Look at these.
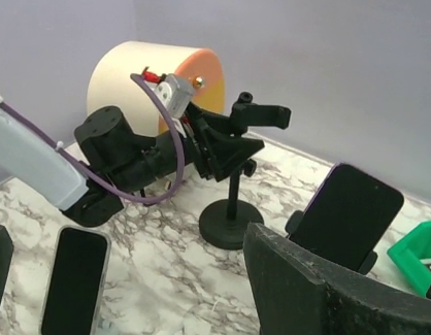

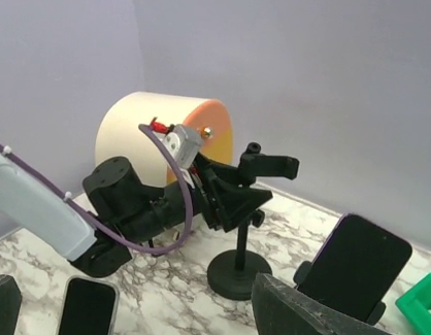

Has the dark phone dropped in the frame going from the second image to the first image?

no

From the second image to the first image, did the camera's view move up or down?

down

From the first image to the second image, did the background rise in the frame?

no

